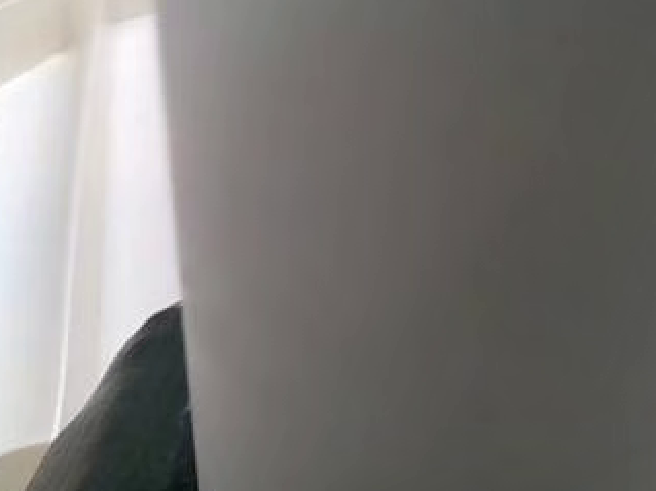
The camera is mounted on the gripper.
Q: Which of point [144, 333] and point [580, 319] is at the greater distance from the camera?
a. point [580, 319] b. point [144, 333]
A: b
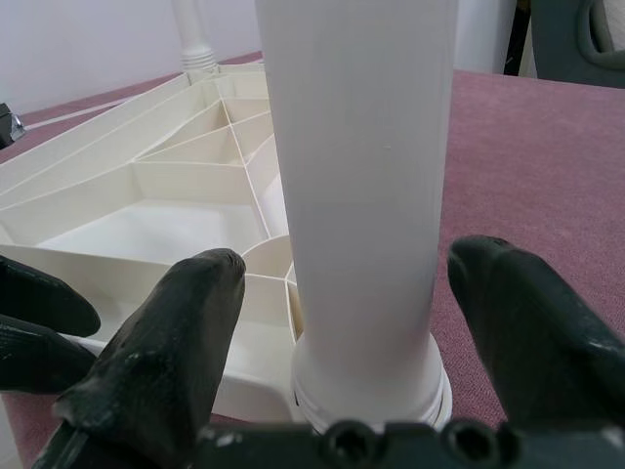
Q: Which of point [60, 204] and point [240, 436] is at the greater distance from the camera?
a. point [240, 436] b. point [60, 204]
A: b
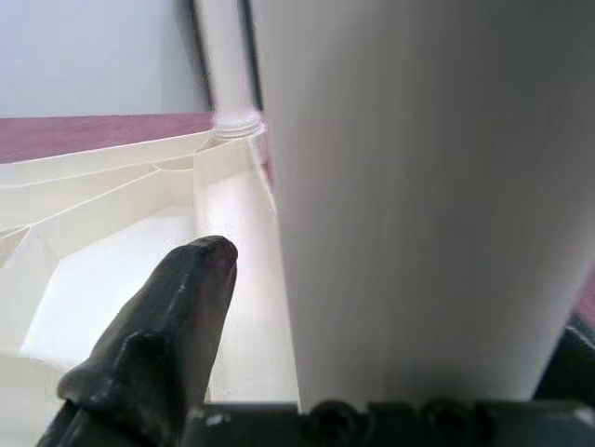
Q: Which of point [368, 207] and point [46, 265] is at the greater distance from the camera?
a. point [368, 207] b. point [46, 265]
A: b
